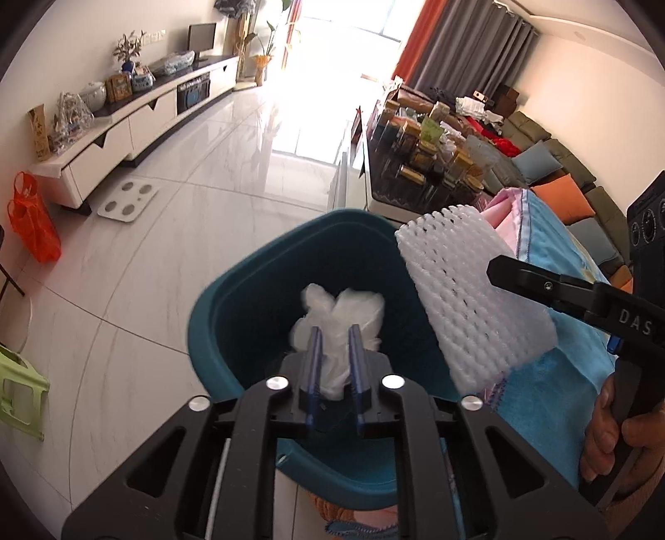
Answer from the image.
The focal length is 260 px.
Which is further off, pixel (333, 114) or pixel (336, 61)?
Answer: pixel (336, 61)
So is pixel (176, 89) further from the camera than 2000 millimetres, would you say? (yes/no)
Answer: no
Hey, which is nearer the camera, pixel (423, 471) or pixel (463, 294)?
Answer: pixel (423, 471)
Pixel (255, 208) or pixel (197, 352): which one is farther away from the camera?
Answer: pixel (255, 208)
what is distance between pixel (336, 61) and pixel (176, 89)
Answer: roughly 2487 millimetres
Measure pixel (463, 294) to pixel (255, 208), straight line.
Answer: roughly 1131 millimetres
